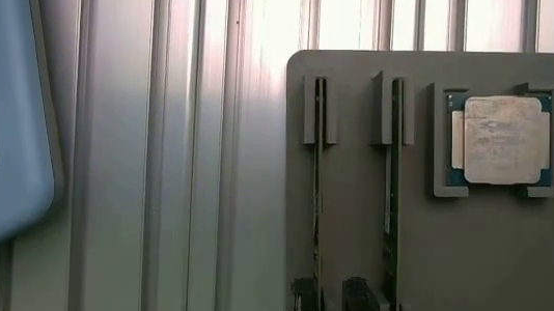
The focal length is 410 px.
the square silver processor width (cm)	5
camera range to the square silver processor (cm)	20
